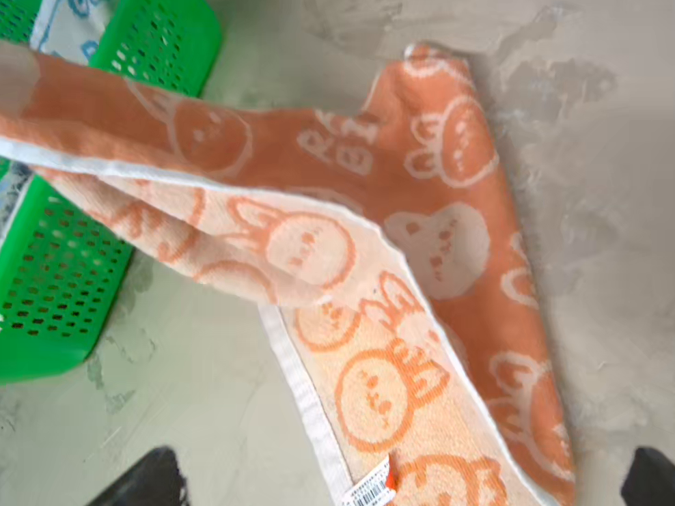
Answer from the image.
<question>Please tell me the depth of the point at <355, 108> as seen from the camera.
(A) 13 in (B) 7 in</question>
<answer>(A) 13 in</answer>
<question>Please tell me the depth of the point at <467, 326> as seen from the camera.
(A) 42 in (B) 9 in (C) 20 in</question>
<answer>(B) 9 in</answer>
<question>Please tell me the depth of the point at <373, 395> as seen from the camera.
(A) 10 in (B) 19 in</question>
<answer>(A) 10 in</answer>
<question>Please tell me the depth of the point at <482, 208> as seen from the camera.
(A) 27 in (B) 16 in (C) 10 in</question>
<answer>(C) 10 in</answer>
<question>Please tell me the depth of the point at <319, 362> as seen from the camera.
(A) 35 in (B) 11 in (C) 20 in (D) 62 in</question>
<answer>(B) 11 in</answer>
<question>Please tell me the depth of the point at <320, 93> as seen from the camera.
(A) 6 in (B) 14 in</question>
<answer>(B) 14 in</answer>
